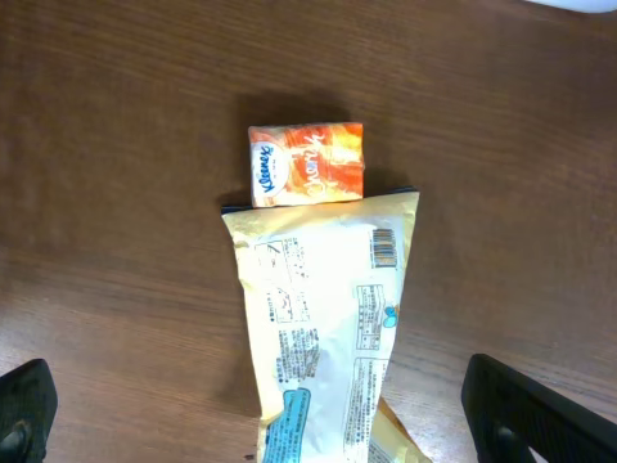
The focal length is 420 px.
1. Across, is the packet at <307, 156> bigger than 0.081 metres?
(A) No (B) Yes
(A)
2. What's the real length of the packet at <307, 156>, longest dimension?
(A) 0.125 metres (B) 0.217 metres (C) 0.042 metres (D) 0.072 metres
(D)
